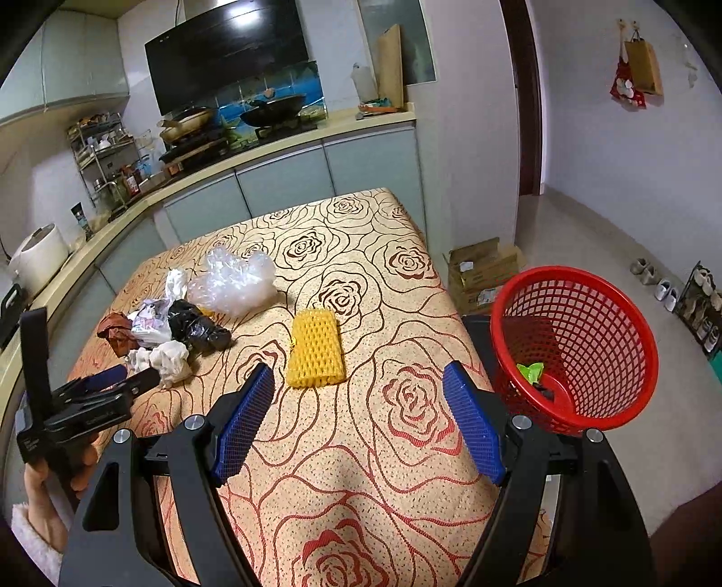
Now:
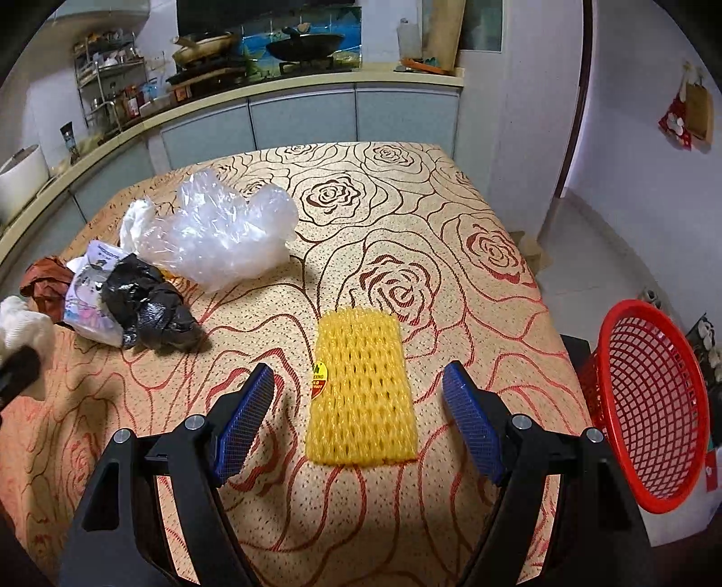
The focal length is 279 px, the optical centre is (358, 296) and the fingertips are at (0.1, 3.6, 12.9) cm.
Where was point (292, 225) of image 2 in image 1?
[275, 272]
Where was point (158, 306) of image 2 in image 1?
[201, 327]
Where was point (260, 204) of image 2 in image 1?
[254, 262]
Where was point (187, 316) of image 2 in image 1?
[221, 328]
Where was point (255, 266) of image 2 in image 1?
[257, 299]
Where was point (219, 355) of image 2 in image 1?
[241, 349]
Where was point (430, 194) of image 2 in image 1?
[369, 232]
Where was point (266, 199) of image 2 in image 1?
[257, 259]
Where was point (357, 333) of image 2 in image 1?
[311, 321]
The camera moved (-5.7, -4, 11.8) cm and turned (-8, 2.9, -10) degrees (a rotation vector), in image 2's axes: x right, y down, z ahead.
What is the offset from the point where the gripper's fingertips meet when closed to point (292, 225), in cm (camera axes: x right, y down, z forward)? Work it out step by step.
Match in image 1: (275, 272)
Lens distortion: too large to triangulate
Estimated depth ≈ 15.2 cm
Right of the camera ≈ -3.8 cm
Down from the camera ≈ -4.1 cm
From the fingertips = (right, down, depth) - fingertips = (-3.8, -4.1, 15.2) - (0.1, 3.6, 12.9) = (-3.9, -7.7, 2.3) cm
Between the fingers? no
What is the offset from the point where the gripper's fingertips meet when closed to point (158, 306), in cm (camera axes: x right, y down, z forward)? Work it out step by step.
Match in image 1: (201, 327)
Lens distortion: significant, but it mostly cancels in the depth
With the camera's turn undone = (201, 327) rotated by (8, -2.9, 10) degrees = (182, 259)
Parallax in y = 259 - 306 = -47 px
Pixels from centre = 259 - 296 = -37 px
Depth = (focal length · move down - pixels from centre · move ahead) / parallax = (279 · (-4) - (-37) · 11.8) / (-47) = (-1116 - (-436.6)) / (-47) = -679.4 / (-47) = 14.5 cm
Right of the camera ≈ -12.8 cm
Down from the camera ≈ 0.7 cm
From the fingertips = (right, down, depth) - fingertips = (-12.8, 0.7, 14.5) - (0.1, 3.6, 12.9) = (-12.9, -2.9, 1.6) cm
Between the fingers? no
